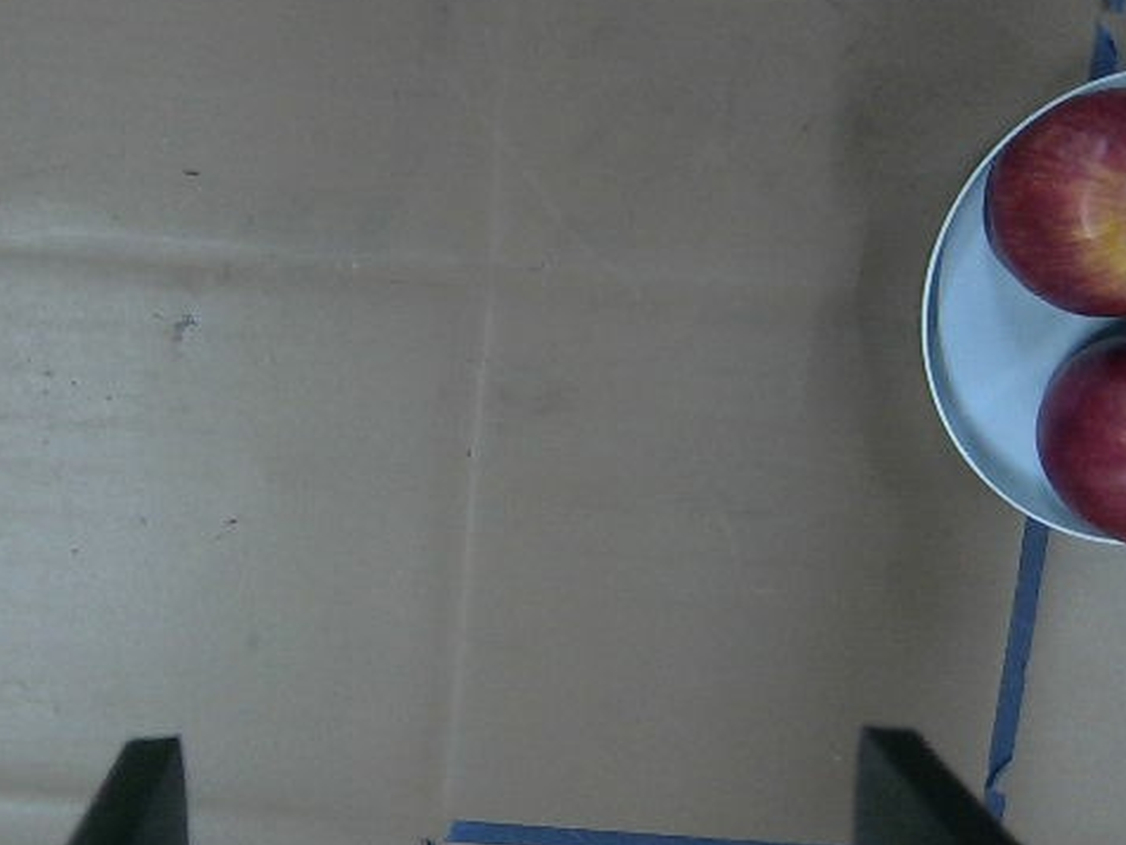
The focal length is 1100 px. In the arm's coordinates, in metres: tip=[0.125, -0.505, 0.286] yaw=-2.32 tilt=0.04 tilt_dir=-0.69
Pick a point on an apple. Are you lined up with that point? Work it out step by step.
Apple: pixel (1086, 185)
Going straight down, the gripper lands at: (471, 461)
Gap right in the image ≈ 0.204 m
Gap up in the image ≈ 0.098 m
Image right, in the arm's axes = (cos(yaw), sin(yaw)) = (cos(-2.32), sin(-2.32)) = (-0.681, -0.732)
Image up, in the arm's axes = (-sin(yaw), cos(yaw)) = (0.732, -0.681)
Move = gap right × image right + gap up × image up = 0.204 × (-0.681, -0.732) + 0.098 × (0.732, -0.681) = (-0.067, -0.216) m
Goal = tip + move = (0.125, -0.505) + (-0.067, -0.216) = (0.058, -0.721) m
Distance to move = √((-0.067)² + (-0.216)²) = 0.226 m
Lined up (within 0.02 m)? 0.226 ≥ 0.02, so no
